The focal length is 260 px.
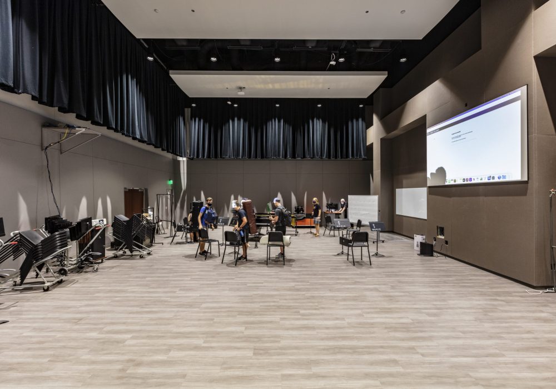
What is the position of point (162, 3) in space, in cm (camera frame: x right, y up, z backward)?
(-265, 437, -591)

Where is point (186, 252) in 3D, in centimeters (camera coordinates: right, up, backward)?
(-268, -170, -756)

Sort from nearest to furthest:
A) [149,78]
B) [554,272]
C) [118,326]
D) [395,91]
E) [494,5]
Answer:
[118,326]
[554,272]
[494,5]
[149,78]
[395,91]

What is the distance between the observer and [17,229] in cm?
504

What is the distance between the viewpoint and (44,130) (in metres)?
5.76

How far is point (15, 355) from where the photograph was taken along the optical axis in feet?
8.57

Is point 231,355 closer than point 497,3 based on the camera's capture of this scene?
Yes

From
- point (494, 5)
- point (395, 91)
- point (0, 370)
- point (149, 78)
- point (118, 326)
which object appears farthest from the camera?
point (395, 91)

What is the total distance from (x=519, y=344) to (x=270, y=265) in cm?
434

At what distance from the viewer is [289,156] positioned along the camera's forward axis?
13516 mm

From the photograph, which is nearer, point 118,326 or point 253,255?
point 118,326

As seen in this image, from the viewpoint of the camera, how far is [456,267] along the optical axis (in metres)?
5.86

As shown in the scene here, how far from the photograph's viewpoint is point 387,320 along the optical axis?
3.35m

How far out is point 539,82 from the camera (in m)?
4.42

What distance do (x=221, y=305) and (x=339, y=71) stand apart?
29.3 ft

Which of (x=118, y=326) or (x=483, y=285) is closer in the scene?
(x=118, y=326)

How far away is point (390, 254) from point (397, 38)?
6.09 m

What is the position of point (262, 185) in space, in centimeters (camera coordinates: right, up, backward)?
(-86, 50, -1409)

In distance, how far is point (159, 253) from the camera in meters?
7.42

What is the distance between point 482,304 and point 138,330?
15.6ft

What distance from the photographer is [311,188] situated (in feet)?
46.3

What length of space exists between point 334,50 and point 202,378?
376 inches

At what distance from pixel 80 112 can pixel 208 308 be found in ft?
15.5
